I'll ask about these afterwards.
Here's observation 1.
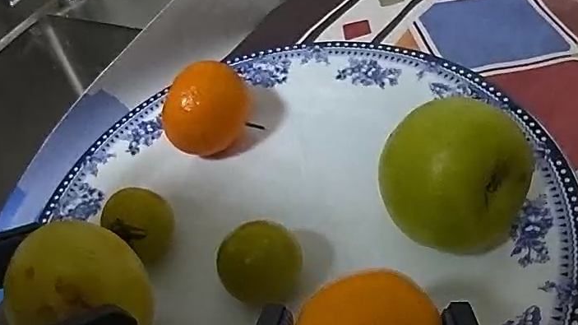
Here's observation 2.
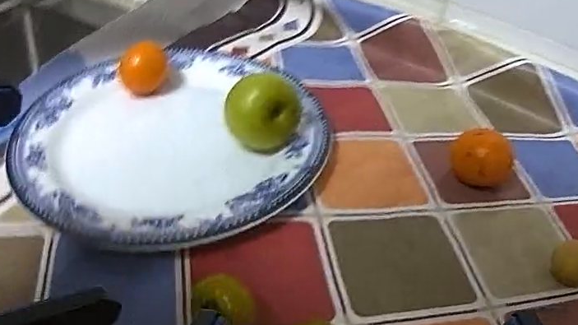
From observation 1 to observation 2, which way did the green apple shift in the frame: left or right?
Left

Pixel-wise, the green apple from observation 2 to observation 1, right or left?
Right

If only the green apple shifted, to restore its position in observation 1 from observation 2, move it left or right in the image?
Right

